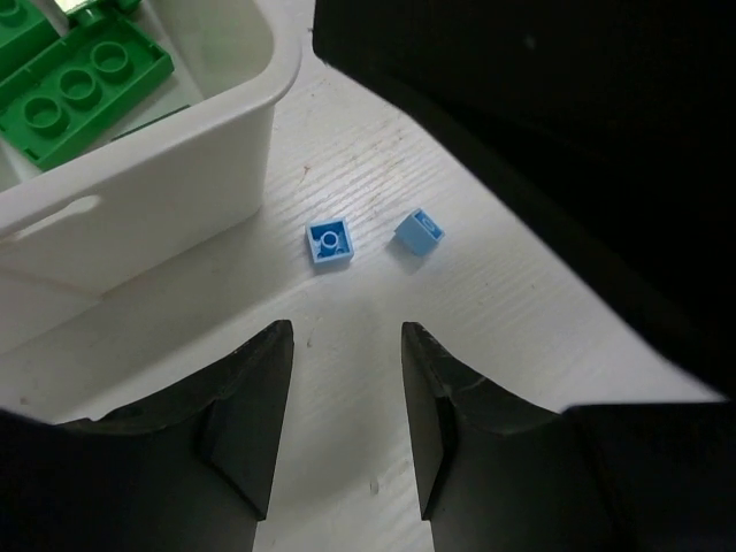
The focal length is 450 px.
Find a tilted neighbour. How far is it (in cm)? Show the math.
Pixel: (420, 230)
Endpoints: (405, 219), (433, 248)
Size in pixels = sqrt((433 - 405)^2 + (248 - 219)^2) = 40 px
True size ≈ 1.6 cm
Distance from the camera = focal length * true size / size in pixels = 450 * 1.6 / 40 = 18.0 cm
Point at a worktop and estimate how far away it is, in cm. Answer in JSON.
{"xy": [482, 311], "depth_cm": 19.1}
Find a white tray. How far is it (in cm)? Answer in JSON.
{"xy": [173, 150], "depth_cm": 9.0}
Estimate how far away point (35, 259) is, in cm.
10.7
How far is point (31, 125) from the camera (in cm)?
15.7
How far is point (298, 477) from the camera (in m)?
0.169
